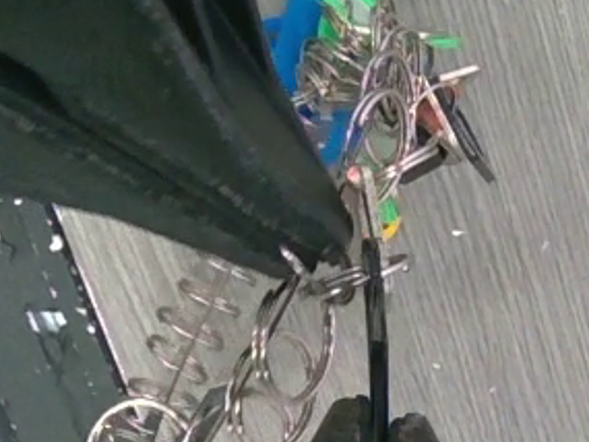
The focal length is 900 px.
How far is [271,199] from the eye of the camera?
4.93 inches

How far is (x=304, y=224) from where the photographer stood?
13.3cm

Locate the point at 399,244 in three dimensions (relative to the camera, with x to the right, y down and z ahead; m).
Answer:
(0.038, 0.009, 0.318)

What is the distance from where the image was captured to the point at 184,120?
10.8 centimetres

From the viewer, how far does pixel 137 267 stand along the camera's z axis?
313mm

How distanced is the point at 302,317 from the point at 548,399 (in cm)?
10.0

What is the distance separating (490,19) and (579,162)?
2.36 inches

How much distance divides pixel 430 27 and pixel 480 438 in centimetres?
15.1

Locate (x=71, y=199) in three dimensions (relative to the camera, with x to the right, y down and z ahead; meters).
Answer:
(-0.027, -0.002, 0.115)

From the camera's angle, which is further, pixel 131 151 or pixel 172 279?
pixel 172 279

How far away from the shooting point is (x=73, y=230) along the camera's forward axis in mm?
310

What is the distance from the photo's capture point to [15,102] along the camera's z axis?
3.90 inches

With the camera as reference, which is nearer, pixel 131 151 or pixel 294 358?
pixel 131 151

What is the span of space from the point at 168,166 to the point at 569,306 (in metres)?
0.244

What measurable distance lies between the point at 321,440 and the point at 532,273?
0.220m

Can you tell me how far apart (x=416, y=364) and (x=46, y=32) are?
0.252 m

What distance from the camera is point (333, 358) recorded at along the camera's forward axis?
32.1cm

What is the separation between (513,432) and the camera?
1.077 feet

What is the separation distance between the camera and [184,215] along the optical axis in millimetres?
124

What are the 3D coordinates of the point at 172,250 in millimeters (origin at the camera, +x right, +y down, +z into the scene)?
(-41, 11, 314)
